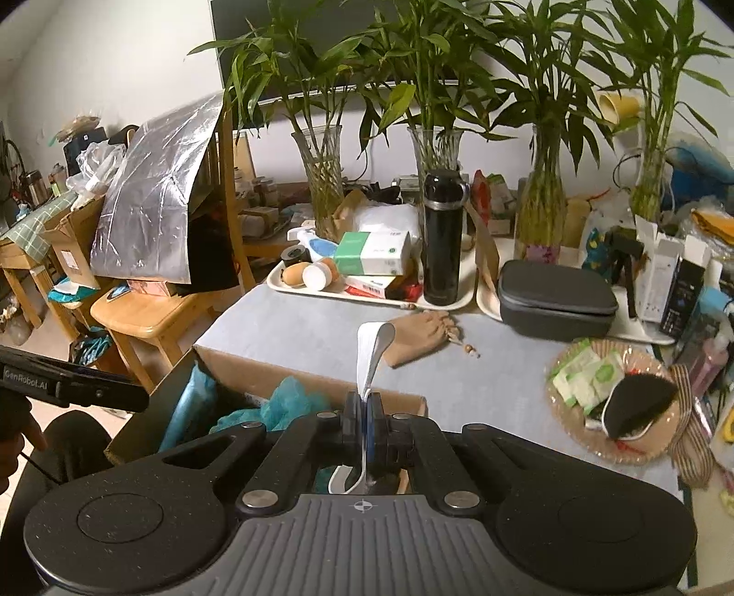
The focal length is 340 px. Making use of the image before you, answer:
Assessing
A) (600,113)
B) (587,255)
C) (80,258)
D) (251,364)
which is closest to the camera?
(251,364)

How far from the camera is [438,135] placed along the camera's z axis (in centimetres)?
54.7

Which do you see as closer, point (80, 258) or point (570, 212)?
point (570, 212)

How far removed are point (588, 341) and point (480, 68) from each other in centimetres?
50.4

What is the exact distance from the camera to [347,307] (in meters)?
0.64

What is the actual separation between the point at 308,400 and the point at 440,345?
1.064 feet

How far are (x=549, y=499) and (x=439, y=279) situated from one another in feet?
1.84

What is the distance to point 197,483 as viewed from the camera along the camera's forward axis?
0.06 meters

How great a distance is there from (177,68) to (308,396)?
5.351 ft

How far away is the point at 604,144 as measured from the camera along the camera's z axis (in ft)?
2.62

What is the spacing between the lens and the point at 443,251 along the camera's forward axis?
0.56 meters

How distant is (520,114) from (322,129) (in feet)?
1.30

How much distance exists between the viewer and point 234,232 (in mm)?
940

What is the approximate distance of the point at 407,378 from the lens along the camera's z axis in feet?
1.65

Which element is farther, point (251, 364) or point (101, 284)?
point (101, 284)

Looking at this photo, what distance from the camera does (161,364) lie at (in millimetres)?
1214

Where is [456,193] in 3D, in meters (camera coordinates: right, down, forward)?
(0.142, -0.191, 0.487)

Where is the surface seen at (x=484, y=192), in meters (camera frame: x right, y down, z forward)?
(0.351, -0.367, 0.907)

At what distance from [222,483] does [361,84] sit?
0.70 meters

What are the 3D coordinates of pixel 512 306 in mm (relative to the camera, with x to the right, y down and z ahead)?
(231, -20, 501)

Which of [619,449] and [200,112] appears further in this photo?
[200,112]

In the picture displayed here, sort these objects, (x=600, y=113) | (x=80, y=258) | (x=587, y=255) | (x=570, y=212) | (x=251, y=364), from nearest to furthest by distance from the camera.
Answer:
1. (x=251, y=364)
2. (x=600, y=113)
3. (x=587, y=255)
4. (x=570, y=212)
5. (x=80, y=258)

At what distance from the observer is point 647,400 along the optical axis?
337mm
